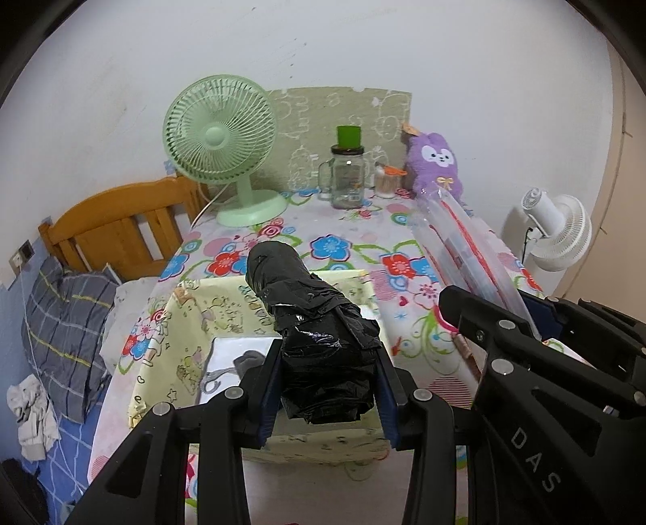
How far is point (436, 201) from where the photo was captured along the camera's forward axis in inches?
4.83

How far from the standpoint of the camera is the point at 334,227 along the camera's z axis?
1.610 feet

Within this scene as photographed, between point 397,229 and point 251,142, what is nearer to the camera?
point 251,142

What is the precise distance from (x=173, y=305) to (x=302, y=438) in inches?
6.84

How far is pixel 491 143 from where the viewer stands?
0.552 m

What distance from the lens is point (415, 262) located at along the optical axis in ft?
1.312

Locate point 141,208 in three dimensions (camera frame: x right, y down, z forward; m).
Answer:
(-0.573, -0.229, 0.592)

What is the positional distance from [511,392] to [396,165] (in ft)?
2.269

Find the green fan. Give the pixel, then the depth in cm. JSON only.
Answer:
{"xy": [220, 139], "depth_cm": 34.3}

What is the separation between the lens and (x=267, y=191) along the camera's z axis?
595 mm

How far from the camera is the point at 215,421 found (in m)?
0.060

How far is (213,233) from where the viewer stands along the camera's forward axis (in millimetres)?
500

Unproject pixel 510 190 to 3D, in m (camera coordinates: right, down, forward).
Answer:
(0.651, -0.325, 0.651)

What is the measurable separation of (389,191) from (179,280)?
1.725 ft

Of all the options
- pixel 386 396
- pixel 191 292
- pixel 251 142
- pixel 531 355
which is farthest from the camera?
pixel 251 142

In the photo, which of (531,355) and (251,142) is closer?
(531,355)

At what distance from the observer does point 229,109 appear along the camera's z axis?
1.034 feet

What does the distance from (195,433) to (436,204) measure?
0.152 meters

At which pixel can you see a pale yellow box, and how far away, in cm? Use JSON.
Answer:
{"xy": [181, 323], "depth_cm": 21.7}
